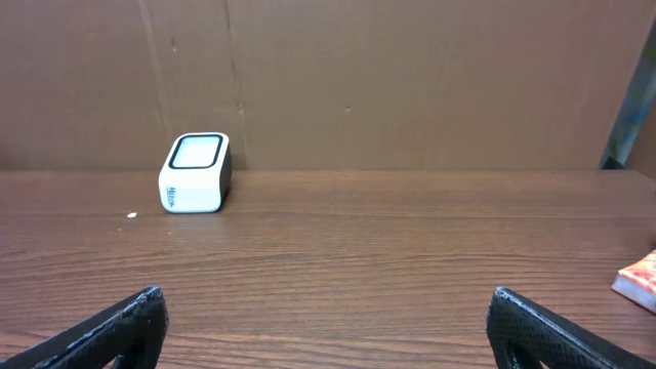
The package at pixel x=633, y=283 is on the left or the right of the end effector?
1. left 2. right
2. right
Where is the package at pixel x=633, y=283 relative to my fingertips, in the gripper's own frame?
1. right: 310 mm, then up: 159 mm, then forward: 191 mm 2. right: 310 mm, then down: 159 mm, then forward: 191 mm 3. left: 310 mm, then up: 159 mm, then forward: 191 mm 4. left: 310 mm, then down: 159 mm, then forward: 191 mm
2. right: 310 mm, then down: 159 mm, then forward: 191 mm
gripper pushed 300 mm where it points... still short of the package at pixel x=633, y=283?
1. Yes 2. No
2. No
